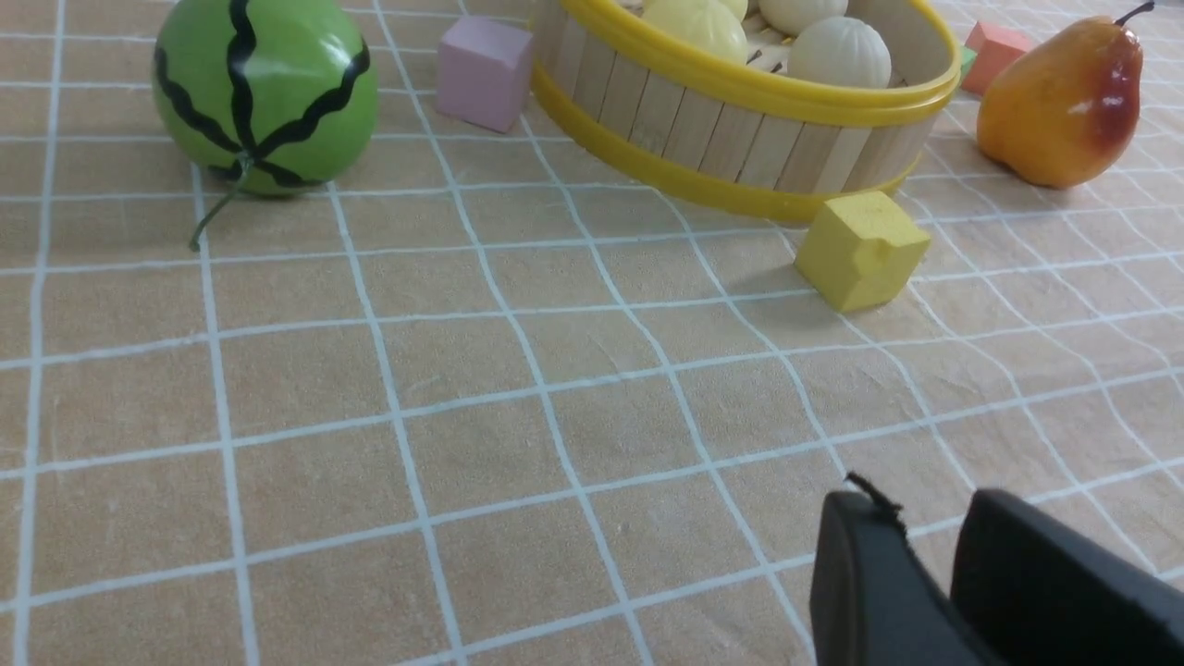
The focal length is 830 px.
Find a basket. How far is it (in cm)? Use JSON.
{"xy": [754, 141], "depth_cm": 35.5}
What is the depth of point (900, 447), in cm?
29.7
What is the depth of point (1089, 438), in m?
0.33
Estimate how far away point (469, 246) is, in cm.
31.6
